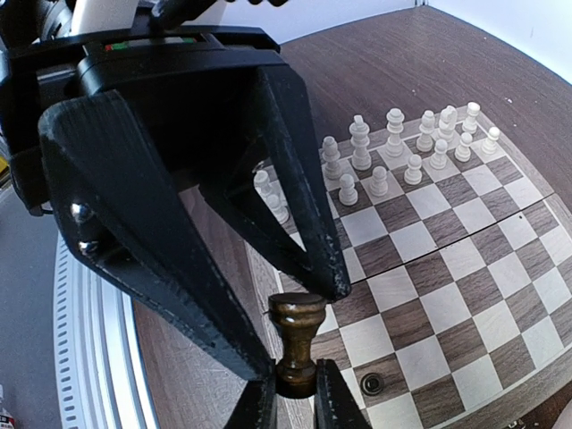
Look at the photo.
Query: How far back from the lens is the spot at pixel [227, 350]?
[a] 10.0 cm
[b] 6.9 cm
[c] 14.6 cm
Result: [b]
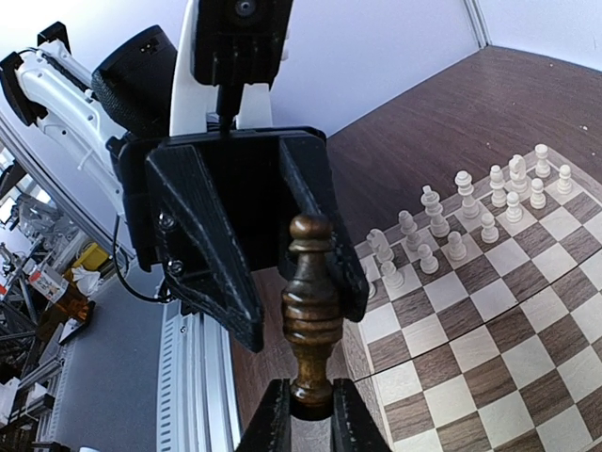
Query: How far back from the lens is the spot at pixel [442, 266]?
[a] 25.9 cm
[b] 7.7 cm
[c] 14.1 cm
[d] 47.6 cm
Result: [a]
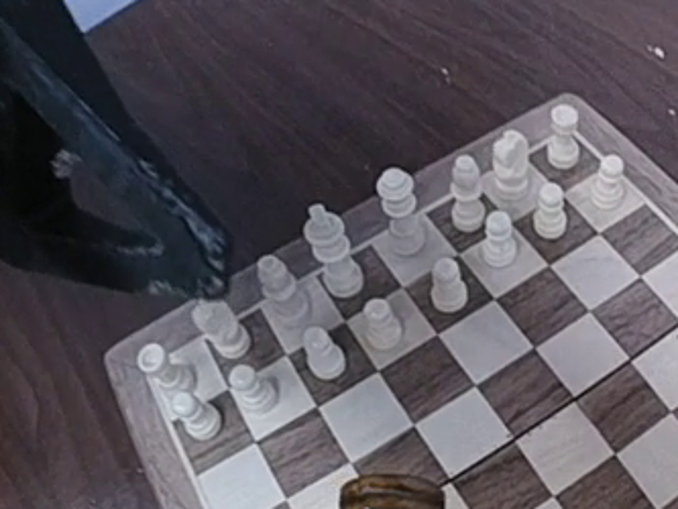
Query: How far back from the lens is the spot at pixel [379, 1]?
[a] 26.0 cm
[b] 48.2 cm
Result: [b]
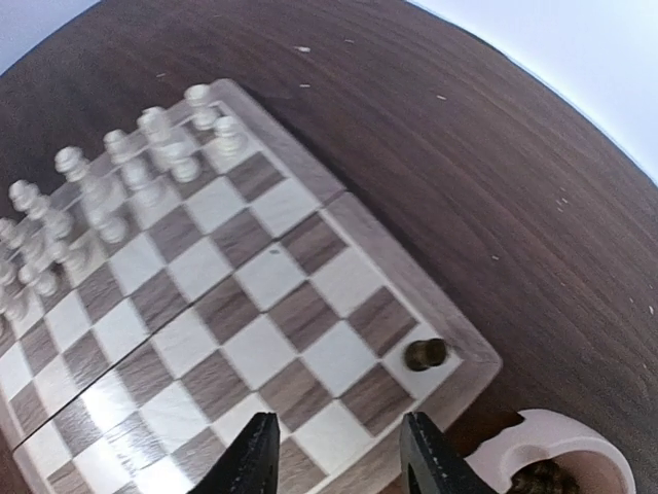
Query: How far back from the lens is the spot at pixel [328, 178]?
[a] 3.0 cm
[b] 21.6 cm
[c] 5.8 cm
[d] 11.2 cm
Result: [b]
